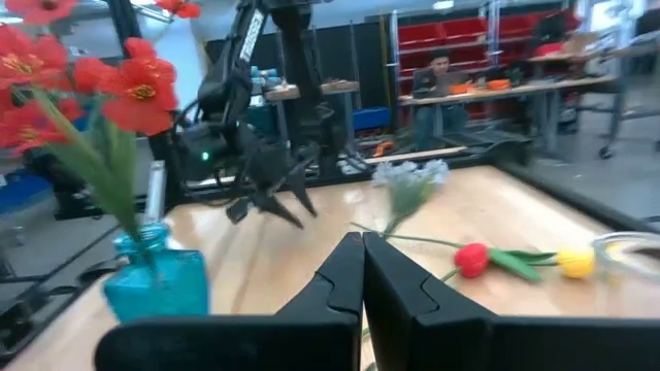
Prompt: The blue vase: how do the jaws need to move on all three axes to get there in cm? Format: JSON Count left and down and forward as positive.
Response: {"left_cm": 16, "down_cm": 12, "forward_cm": 13}

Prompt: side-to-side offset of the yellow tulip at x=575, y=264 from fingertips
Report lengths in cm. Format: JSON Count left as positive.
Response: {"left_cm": -25}

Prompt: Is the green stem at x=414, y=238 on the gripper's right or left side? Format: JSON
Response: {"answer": "right"}

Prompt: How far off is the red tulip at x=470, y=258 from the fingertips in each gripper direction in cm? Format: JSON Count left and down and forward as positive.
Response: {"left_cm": -15, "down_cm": 15, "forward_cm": 23}

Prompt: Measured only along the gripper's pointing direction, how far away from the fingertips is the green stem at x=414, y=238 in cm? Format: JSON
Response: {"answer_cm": 33}

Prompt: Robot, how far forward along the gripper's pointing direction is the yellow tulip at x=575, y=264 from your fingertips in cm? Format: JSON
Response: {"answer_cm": 20}

